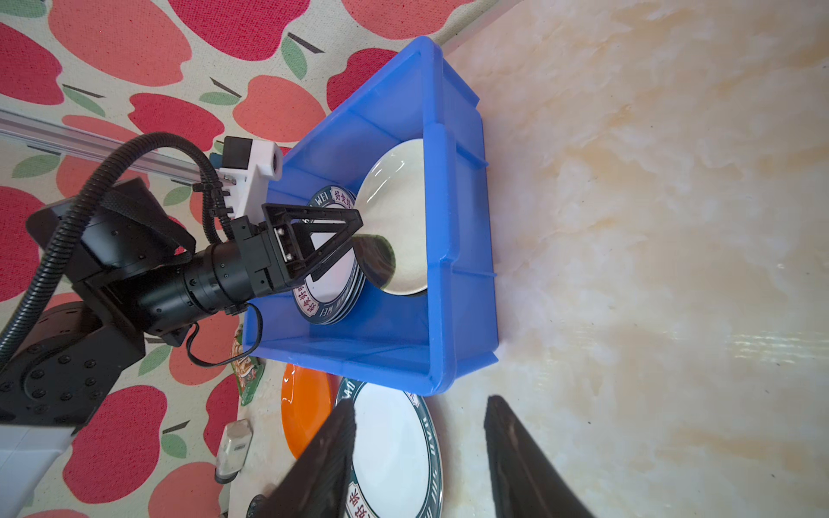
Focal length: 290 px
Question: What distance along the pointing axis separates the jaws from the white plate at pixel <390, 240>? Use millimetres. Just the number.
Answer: 235

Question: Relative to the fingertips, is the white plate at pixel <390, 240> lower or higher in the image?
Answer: higher

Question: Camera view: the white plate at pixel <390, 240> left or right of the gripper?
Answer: left

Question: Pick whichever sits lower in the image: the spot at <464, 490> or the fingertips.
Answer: the spot at <464, 490>

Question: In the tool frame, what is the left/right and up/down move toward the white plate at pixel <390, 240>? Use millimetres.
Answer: 29 left and 53 down

